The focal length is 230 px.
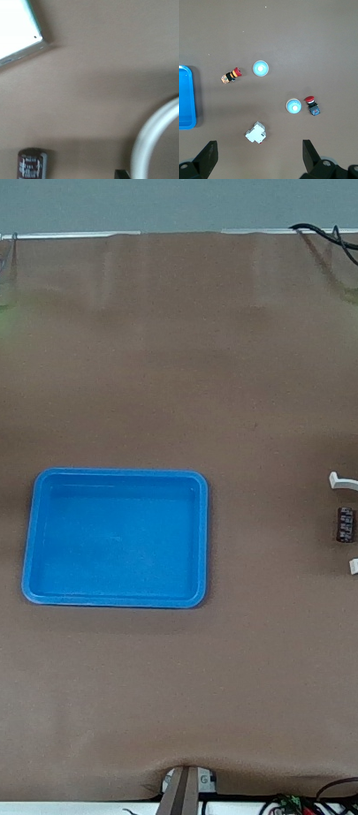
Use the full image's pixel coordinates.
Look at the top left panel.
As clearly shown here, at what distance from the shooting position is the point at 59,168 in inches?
9.69

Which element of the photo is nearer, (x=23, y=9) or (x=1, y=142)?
(x=23, y=9)

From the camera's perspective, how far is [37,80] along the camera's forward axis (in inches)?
9.36

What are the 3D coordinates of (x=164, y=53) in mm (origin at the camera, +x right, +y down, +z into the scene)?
(73, -35, 239)

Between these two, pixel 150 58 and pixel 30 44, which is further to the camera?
pixel 150 58

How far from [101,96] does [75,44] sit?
6.0 cm

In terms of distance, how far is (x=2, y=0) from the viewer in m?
0.194

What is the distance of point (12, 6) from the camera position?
19.5cm

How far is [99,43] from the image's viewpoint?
237 mm

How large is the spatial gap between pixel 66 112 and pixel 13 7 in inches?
4.50

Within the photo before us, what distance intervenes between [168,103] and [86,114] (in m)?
0.082

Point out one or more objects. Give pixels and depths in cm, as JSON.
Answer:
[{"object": "small dark brown capacitor", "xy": [31, 174], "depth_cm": 21.9}]

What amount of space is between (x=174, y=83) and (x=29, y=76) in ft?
0.488

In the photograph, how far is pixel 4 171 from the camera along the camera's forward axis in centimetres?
24.5

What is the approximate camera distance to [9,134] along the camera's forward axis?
24.2 centimetres

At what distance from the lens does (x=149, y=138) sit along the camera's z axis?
22.3cm

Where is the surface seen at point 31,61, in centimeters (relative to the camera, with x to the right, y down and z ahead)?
(-6.1, -3.0, 23.6)
